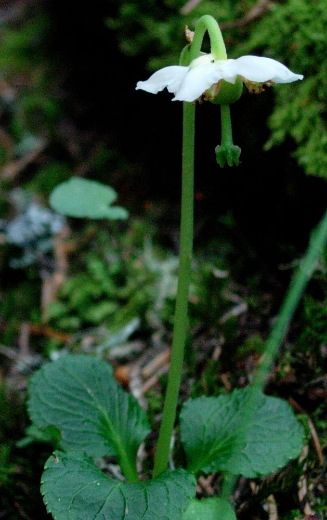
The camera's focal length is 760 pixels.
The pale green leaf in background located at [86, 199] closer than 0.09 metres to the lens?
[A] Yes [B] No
B
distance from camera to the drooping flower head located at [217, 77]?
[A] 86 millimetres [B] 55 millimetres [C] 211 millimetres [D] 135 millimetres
A
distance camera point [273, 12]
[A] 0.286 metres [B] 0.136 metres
B
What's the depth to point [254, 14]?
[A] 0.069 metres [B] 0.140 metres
B
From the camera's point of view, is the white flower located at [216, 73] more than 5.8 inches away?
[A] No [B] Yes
A
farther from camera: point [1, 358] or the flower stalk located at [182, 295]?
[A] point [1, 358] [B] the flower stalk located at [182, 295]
A
